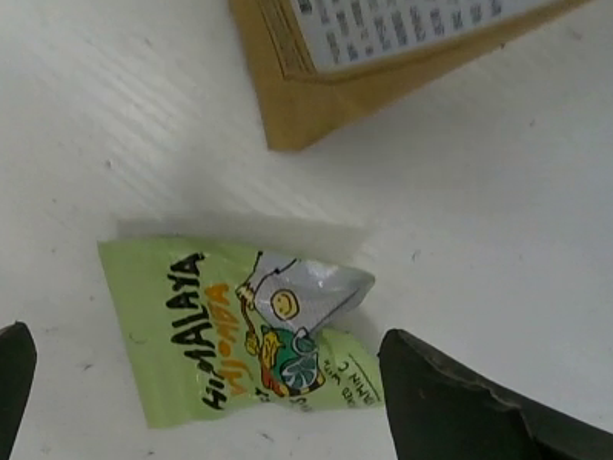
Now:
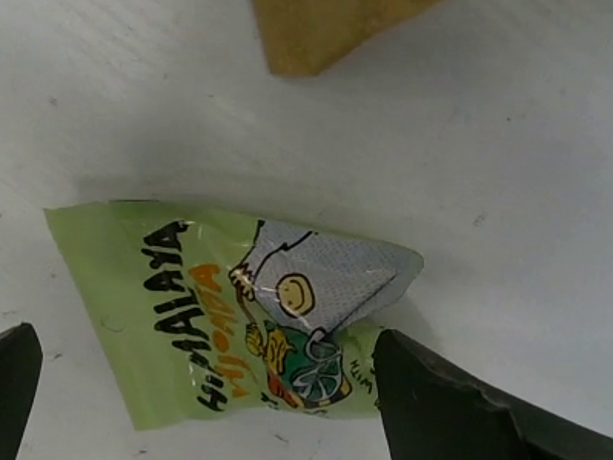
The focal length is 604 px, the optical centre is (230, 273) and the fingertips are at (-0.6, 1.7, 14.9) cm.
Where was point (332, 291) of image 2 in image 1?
[311, 302]
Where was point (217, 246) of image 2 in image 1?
[227, 271]
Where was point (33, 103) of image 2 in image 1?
[92, 165]
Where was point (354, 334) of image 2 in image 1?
[326, 335]
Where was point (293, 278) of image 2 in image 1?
[283, 292]
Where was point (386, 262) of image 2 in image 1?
[349, 281]
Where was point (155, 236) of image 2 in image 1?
[179, 264]
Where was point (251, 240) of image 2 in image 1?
[252, 266]
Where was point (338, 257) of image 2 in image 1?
[315, 278]
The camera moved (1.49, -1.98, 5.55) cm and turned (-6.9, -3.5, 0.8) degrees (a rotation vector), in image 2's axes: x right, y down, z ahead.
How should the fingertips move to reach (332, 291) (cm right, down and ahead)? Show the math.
Same point in image 1: (311, 302)
Lens distortion: small
Corrected for the turn = (311, 302) rotated by (6.9, 3.5, -0.8) degrees = (349, 228)
Shift in y = 228 - 291 = -63 px
Pixels from centre = 228 - 273 = -45 px
Depth = (focal length * move down - pixels from centre * move ahead) / shift = (604 * (-1.98) - (-45) * 5.55) / (-63) = (-1195.92 - (-249.75)) / (-63) = -946.17 / (-63) = 15.0 cm
Right of the camera = (x - centre x) * depth / focal length = (332 - 230) * 15.0 / 604 = 2.5 cm
Down from the camera = (y - centre y) * depth / focal length = (291 - 273) * 15.0 / 604 = 0.4 cm
Offset = (right, down, depth) - fingertips = (2.5, 0.4, 15.0) - (-0.6, 1.7, 14.9) = (3.1, -1.3, 0.1) cm
Between the fingers? maybe
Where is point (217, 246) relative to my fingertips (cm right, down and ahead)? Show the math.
Same point in image 1: (227, 271)
Lens distortion: small
Corrected for the turn = (227, 271) rotated by (6.9, 3.5, -0.8) degrees = (264, 198)
Shift in y = 198 - 246 = -48 px
Pixels from centre = 198 - 273 = -75 px
Depth = (focal length * move down - pixels from centre * move ahead) / shift = (604 * (-1.98) - (-75) * 5.55) / (-48) = (-1195.92 - (-416.25)) / (-48) = -779.67 / (-48) = 16.2 cm
Right of the camera = (x - centre x) * depth / focal length = (217 - 230) * 16.2 / 604 = -0.3 cm
Down from the camera = (y - centre y) * depth / focal length = (246 - 273) * 16.2 / 604 = -0.7 cm
Offset = (right, down, depth) - fingertips = (-0.3, -0.7, 16.2) - (-0.6, 1.7, 14.9) = (0.3, -2.4, 1.3) cm
Between the fingers? no
